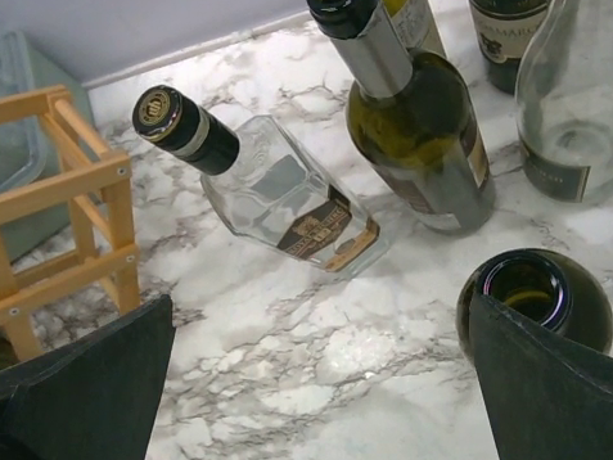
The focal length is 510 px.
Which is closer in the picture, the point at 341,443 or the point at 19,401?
the point at 19,401

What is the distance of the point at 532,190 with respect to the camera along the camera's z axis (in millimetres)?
428

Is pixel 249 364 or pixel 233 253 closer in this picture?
pixel 249 364

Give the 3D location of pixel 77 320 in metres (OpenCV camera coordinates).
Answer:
(-0.275, 0.109, 0.619)

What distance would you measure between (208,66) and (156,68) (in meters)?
0.085

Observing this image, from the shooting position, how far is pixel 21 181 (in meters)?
0.541

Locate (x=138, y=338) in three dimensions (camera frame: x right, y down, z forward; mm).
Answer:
(-41, 27, 126)

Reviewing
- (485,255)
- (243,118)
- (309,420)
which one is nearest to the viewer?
(485,255)

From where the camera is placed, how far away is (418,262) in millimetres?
456

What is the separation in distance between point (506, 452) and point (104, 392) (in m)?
0.092

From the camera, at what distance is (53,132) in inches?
18.60

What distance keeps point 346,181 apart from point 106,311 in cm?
32.6

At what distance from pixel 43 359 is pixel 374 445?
386mm

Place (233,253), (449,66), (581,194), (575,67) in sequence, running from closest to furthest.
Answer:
(575,67), (449,66), (581,194), (233,253)

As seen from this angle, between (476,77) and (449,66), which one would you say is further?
(476,77)

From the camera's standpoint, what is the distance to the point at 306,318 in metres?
0.491

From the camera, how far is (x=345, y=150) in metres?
0.518

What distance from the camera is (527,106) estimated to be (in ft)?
1.001

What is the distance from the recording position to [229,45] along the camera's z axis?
625 mm

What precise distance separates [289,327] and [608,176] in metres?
0.307

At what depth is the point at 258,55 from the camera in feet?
1.968

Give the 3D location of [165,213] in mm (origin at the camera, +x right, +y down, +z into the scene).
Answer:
(-165, -19, 602)

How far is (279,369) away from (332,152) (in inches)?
8.86
